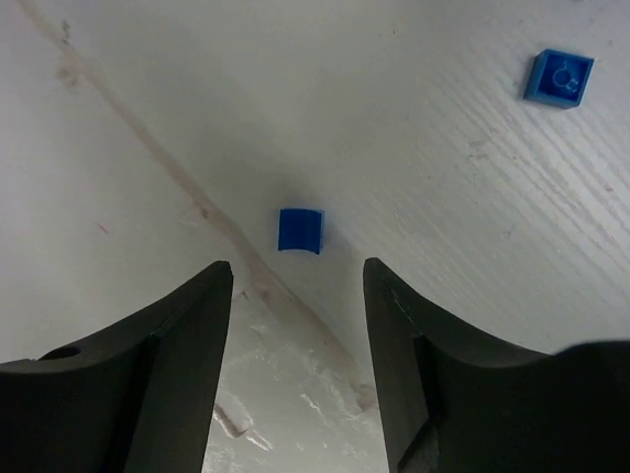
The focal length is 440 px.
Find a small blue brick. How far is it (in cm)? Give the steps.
Position in the image: (299, 224)
Edge pixels: (279, 229), (322, 232)
Size in pixels = sqrt((322 - 279)^2 + (232 - 229)^2) = 43 px
Actual size: about 1.6 cm
Depth = focal length * actual size / size in pixels = 440 * 1.6 / 43 = 16.4 cm
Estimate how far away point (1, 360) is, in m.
0.193
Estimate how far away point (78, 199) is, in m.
0.179
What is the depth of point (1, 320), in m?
0.190
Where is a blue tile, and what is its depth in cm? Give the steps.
Position in the image: (557, 81)
Edge pixels: (531, 72), (585, 85)
Size in pixels = sqrt((585 - 531)^2 + (85 - 72)^2) = 56 px
Actual size: about 1.8 cm
Depth = focal length * actual size / size in pixels = 440 * 1.8 / 56 = 14.1 cm
